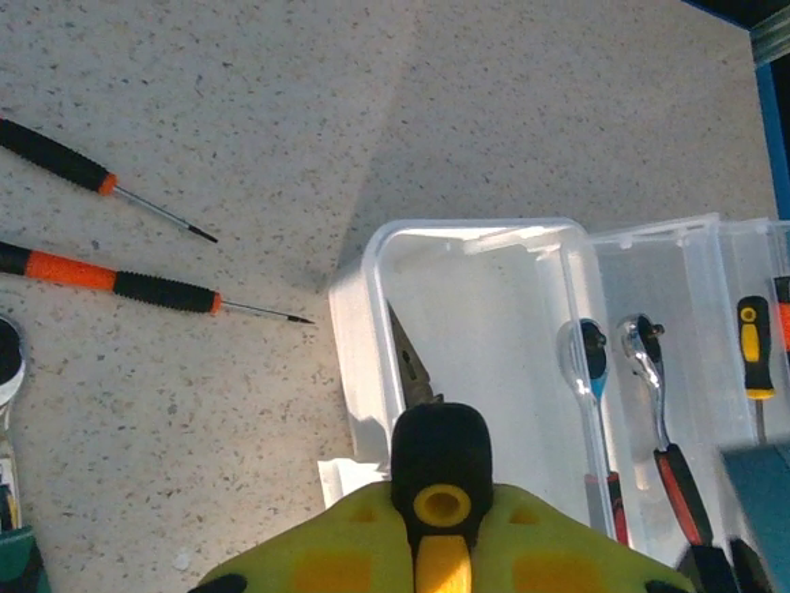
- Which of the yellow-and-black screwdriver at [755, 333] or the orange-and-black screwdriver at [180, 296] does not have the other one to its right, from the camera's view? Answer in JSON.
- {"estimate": "the yellow-and-black screwdriver"}
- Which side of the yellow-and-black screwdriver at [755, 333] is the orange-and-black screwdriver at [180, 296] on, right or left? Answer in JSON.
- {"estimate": "left"}
